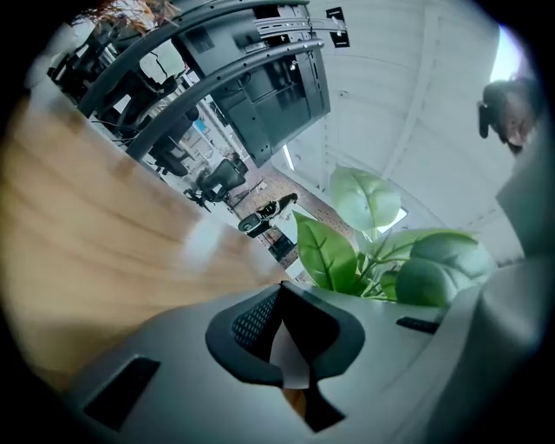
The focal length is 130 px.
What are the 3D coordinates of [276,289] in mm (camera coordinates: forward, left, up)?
(95, 2, -53)

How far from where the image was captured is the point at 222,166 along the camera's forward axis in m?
1.862

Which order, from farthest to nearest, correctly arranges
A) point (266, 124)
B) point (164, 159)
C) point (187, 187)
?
point (187, 187), point (164, 159), point (266, 124)

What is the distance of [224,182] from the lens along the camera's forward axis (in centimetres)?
194.8

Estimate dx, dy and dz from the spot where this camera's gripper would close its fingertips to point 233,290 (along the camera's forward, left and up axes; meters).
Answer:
(0.052, 0.069, -0.042)

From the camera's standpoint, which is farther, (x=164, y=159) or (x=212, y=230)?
(x=164, y=159)

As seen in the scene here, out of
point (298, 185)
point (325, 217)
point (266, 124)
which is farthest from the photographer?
point (298, 185)

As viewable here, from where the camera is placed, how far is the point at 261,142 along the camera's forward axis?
54.6 cm

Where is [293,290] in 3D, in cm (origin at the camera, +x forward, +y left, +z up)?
(8.9, -1.1, -5.1)

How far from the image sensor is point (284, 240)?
3.361 metres

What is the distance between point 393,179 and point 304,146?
2.201m

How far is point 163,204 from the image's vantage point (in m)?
0.163

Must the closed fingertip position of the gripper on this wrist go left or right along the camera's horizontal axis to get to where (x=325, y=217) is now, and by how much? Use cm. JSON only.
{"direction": "right", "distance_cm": 132.8}

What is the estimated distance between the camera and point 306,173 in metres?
3.971

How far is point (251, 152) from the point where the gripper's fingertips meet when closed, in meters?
0.581

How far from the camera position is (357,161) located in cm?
229.6

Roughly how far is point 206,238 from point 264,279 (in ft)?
0.502

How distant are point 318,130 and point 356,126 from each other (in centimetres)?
78.7

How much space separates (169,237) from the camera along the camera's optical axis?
132 mm

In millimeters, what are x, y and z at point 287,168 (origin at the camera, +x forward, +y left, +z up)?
(4308, -301, 1806)

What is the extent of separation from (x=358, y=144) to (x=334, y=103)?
842 millimetres

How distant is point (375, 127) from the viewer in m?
1.503

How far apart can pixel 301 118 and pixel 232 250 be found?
0.759 metres

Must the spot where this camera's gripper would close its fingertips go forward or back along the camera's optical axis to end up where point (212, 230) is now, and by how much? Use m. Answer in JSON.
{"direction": "forward", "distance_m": 0.146}

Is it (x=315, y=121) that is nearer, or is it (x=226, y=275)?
(x=226, y=275)

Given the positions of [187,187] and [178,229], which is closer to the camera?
[178,229]

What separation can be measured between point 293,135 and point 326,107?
1.121 feet
